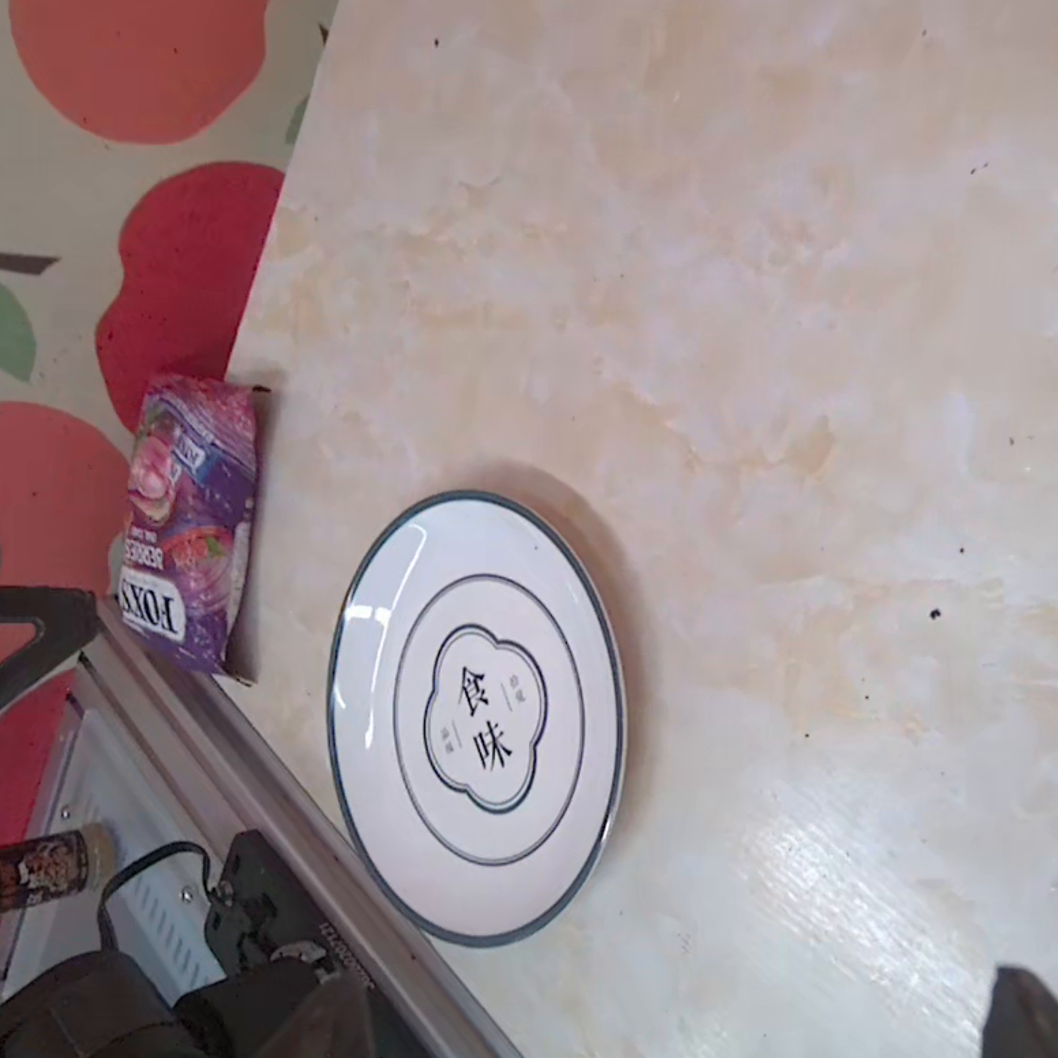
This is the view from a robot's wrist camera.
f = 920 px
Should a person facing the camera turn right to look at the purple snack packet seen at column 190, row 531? yes
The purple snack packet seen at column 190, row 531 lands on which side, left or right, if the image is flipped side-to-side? right
